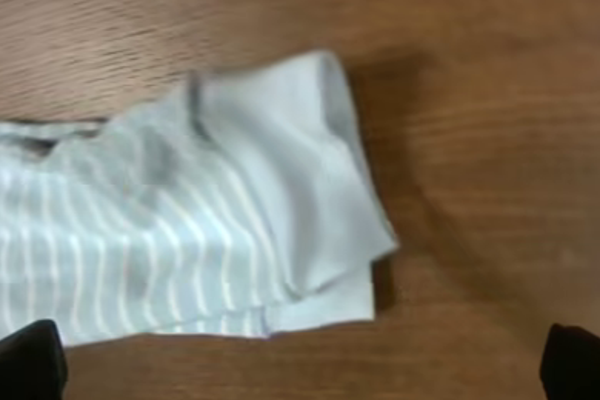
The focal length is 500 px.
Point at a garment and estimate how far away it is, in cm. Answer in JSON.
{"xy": [174, 219], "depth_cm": 16.5}
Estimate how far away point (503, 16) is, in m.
0.138
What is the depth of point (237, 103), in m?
0.146
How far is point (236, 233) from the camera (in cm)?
16.0
